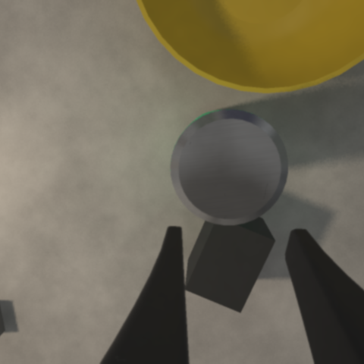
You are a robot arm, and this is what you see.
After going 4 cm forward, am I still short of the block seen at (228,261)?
yes

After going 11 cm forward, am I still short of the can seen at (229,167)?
no

